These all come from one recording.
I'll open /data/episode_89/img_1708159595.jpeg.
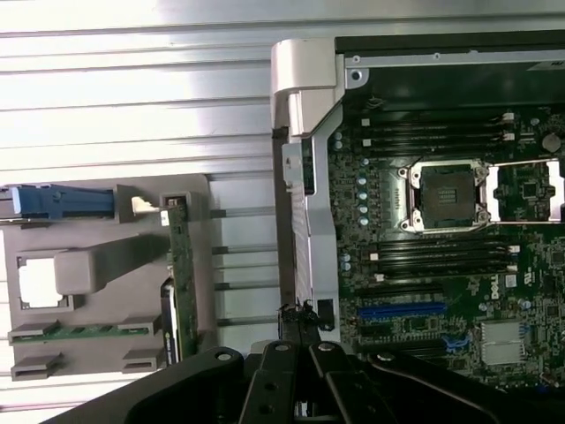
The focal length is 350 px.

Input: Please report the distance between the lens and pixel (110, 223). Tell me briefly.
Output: Its depth is about 35 centimetres.
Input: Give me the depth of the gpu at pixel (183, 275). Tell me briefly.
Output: I'd estimate 32 centimetres.
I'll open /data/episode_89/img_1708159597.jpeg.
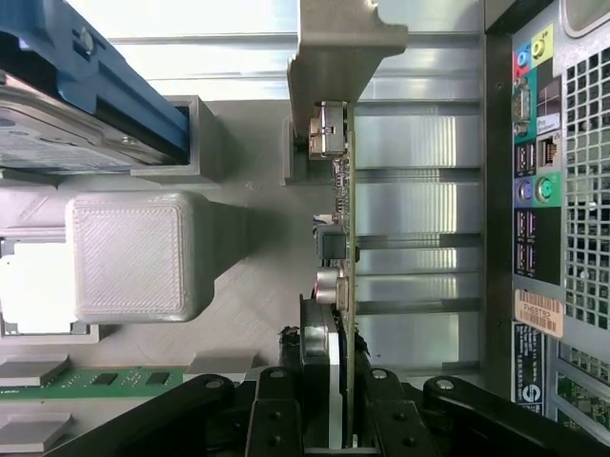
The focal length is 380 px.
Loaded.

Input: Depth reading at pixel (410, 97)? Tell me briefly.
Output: Maybe 22 centimetres.
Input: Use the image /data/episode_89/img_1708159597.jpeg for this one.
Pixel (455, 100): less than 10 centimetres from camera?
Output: No
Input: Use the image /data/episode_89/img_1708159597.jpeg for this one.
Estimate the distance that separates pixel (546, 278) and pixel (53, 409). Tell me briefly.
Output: roughly 28 centimetres
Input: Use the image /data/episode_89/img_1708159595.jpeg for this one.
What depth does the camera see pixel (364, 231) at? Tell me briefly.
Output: Its depth is about 36 centimetres.
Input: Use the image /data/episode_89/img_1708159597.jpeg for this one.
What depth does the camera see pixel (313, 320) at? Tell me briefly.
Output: Depth: 13 centimetres.
